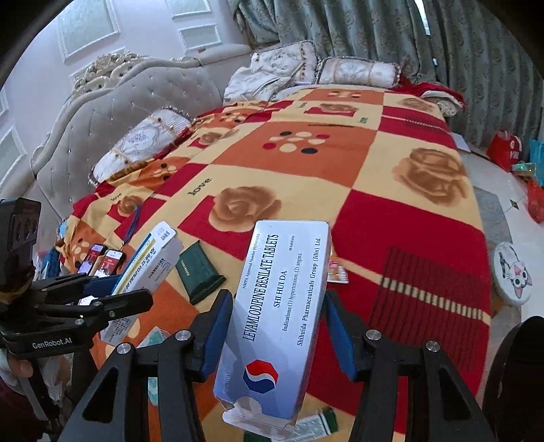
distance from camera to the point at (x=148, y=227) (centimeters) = 36.2
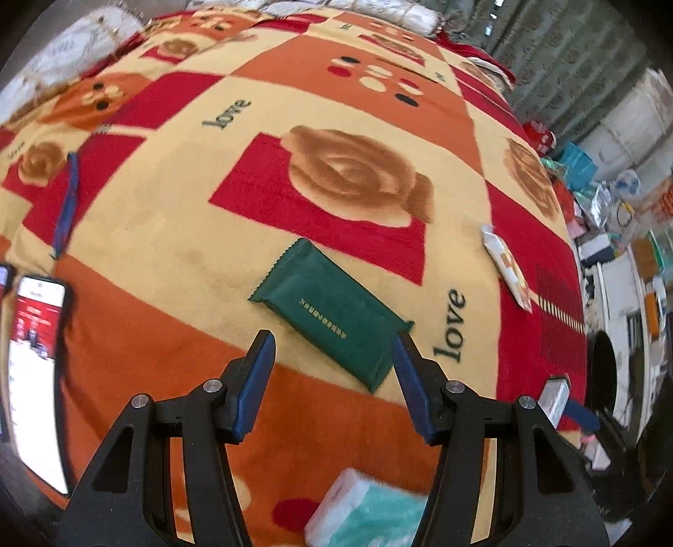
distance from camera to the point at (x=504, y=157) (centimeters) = 31.0
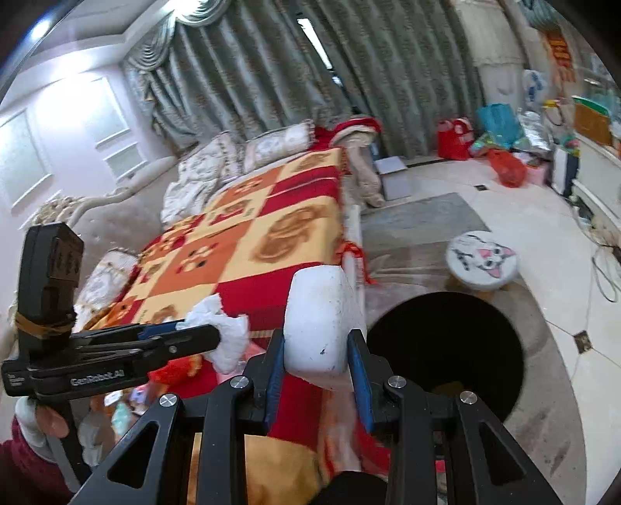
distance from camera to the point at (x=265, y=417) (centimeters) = 6.5
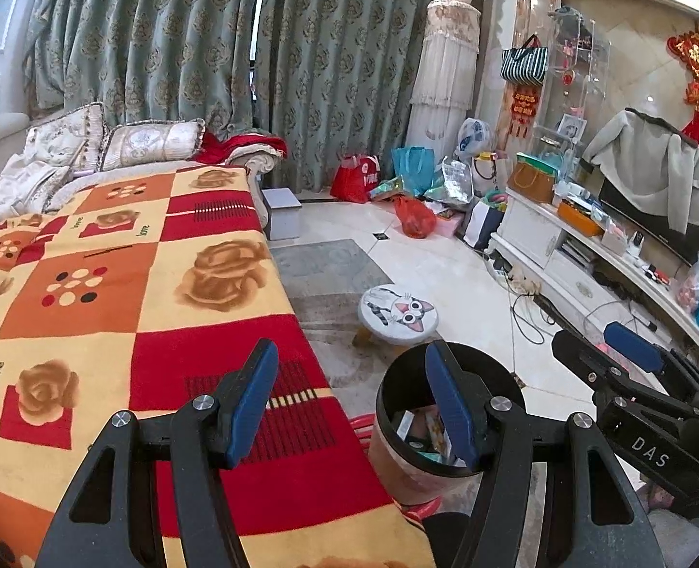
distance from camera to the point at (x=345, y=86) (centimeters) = 187.2
